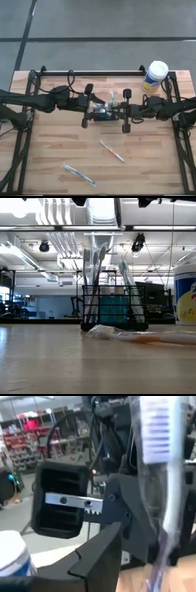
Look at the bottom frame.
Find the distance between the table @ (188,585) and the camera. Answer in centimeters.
50.4cm
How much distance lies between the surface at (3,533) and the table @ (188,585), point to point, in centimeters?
43.8cm
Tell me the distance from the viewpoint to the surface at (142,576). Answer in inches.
23.1in
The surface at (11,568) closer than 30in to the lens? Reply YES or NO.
YES
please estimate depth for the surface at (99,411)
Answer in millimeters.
215mm
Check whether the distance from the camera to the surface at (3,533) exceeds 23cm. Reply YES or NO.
YES
